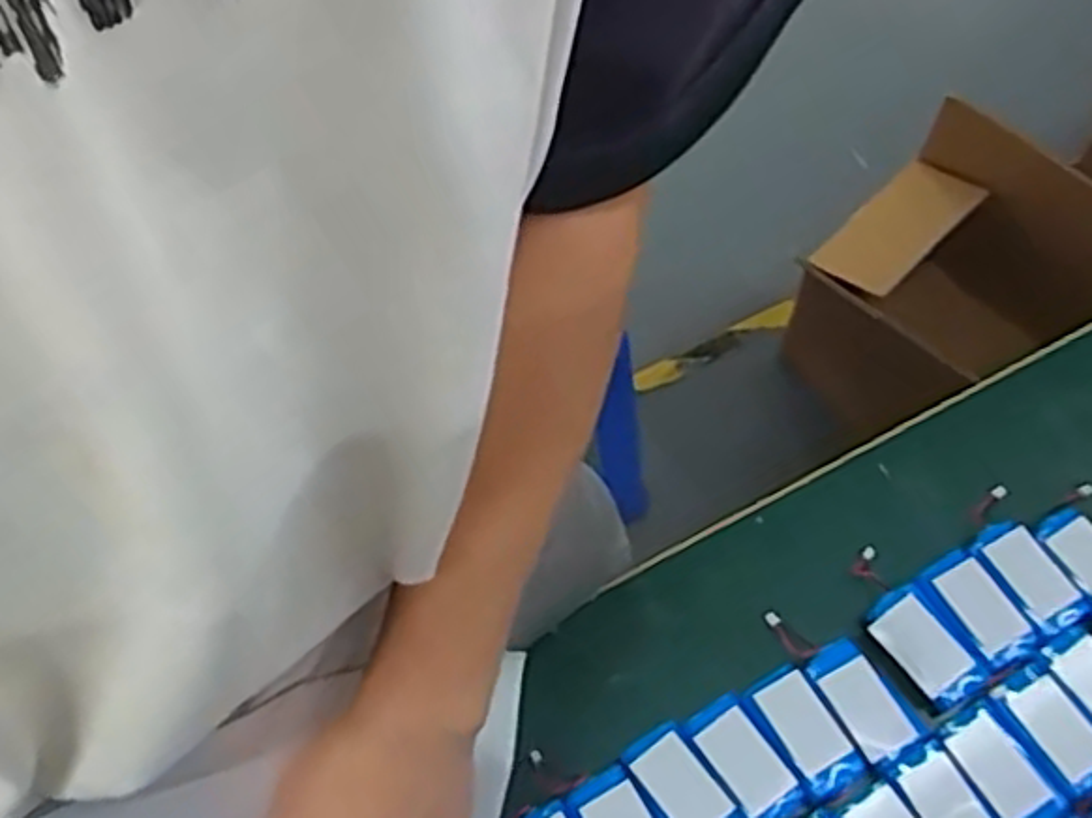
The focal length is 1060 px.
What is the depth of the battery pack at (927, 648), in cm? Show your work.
Opposite edges: (882, 596), (970, 696)
Real size ≈ 7.5 cm
Size in pixels = √((970 − 882)² + (696 − 596)²) = 133 px
Distance from the camera = focal length × real size / size in pixels = 1060 × 7.5 / 133 = 59.8 cm
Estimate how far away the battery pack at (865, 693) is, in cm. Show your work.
Opposite edges: (822, 647), (901, 751)
Real size ≈ 7.1 cm
Size in pixels = √((901 − 822)² + (751 − 647)²) = 131 px
Distance from the camera = focal length × real size / size in pixels = 1060 × 7.1 / 131 = 57.5 cm
